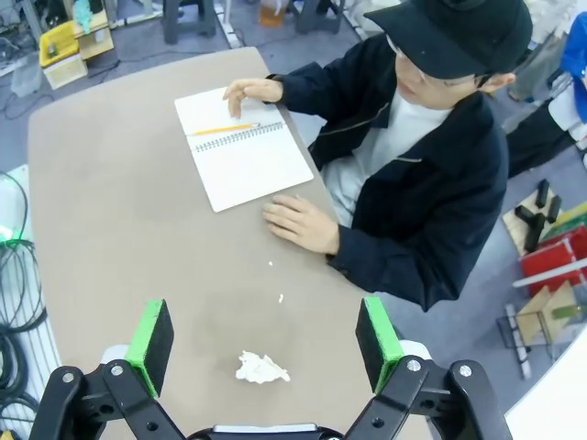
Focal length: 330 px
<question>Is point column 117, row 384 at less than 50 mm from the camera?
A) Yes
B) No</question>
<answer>B</answer>
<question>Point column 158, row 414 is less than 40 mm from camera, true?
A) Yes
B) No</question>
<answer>B</answer>
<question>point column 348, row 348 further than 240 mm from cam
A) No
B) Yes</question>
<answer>B</answer>
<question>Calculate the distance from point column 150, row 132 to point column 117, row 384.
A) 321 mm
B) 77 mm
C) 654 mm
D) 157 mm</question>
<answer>C</answer>
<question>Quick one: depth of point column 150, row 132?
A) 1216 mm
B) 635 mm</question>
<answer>B</answer>
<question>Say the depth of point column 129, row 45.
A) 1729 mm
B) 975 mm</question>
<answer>A</answer>
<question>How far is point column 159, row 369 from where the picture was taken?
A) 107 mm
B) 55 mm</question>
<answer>A</answer>
